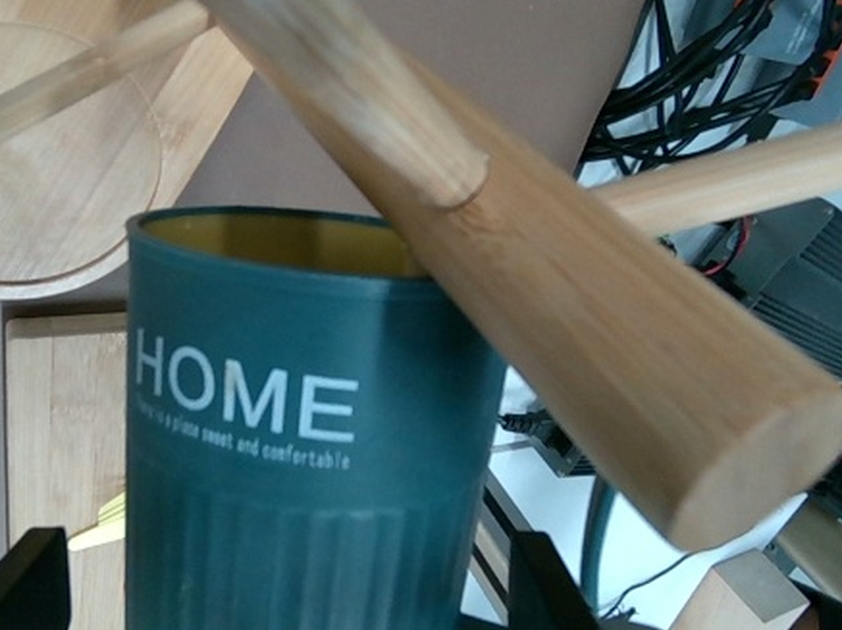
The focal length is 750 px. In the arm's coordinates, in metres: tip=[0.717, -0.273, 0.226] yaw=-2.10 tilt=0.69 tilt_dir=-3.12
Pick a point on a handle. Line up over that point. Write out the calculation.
Handle: at (700, 413)
Going straight down, the gripper lands at: (288, 573)
Gap right in the image ≈ 0.027 m
Gap up in the image ≈ 0.096 m
Image right, in the arm's axes = (cos(yaw), sin(yaw)) = (cos(-2.10), sin(-2.10)) = (-0.505, -0.863)
Image up, in the arm's axes = (-sin(yaw), cos(yaw)) = (0.863, -0.505)
Move = gap right × image right + gap up × image up = 0.027 × (-0.505, -0.863) + 0.096 × (0.863, -0.505) = (0.069, -0.072) m
New position = tip + move = (0.717, -0.273) + (0.069, -0.072) = (0.786, -0.345) m
Distance to move = √(0.069² + (-0.072)²) = 0.100 m
Already lined up (within 0.02 m)? 0.100 ≥ 0.02, so no
